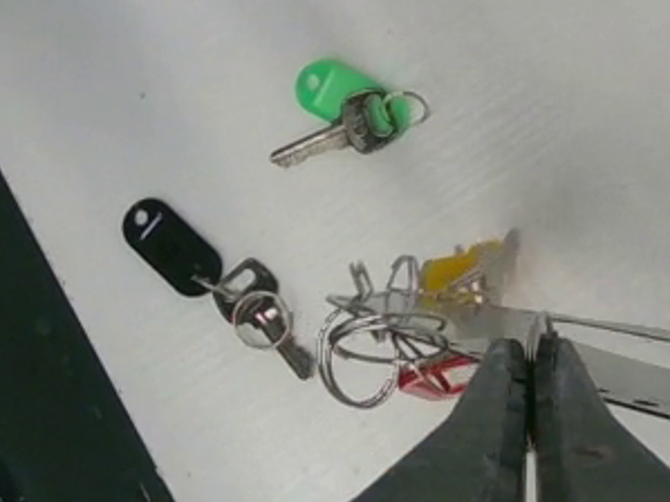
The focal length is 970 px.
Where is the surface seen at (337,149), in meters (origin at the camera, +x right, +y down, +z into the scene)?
(0.003, -0.040, 0.384)

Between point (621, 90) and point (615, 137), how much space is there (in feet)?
0.060

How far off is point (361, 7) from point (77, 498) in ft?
0.729

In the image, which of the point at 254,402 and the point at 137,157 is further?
the point at 137,157

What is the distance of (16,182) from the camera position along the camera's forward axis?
1.409ft

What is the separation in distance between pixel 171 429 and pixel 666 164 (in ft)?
0.705

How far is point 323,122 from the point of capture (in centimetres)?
38.8

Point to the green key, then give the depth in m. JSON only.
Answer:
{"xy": [328, 104], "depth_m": 0.385}

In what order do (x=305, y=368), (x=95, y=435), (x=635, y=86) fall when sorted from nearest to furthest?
(x=635, y=86)
(x=305, y=368)
(x=95, y=435)

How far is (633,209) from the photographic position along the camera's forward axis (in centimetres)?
34.4

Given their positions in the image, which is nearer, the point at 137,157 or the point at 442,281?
the point at 442,281

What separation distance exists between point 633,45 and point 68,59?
23.1 centimetres

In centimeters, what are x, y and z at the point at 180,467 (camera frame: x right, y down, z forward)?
(-5.6, 8.3, 39.2)

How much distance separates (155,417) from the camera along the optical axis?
1.304 ft

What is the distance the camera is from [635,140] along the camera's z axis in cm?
34.7

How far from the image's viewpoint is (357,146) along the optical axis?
0.379 meters

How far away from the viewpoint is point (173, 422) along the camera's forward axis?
1.296ft

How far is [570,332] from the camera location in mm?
348
